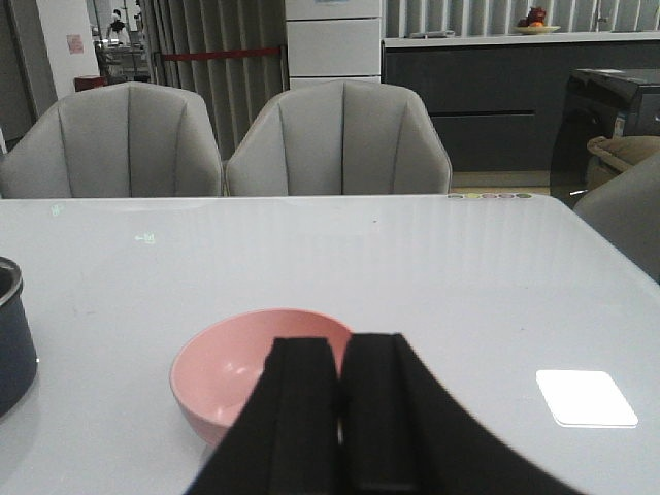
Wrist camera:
Q1. Where along the depth axis is the spot at pixel 636,368, counting from the camera?
A1. Approximately 431 mm.

Q2. Given the spot at pixel 507,325 and the spot at pixel 501,437, return the one farther from the camera.
A2. The spot at pixel 507,325.

Q3. Compared to the spot at pixel 319,410, how much farther from the lens is the spot at pixel 357,143?
A3. Approximately 1045 mm.

Q4. Where along the depth axis is the spot at pixel 498,239, counting from the camera?
A4. Approximately 688 mm.

Q5. How far is the spot at pixel 324,289 from where the picture was taken?
A5. Approximately 576 mm.

Q6. I want to know how far the spot at pixel 636,368 is from the spot at pixel 507,325.
A6. Approximately 111 mm.

Q7. Tell me how far it is between the spot at pixel 498,239 and the spot at pixel 319,410.
A7. Approximately 644 mm.

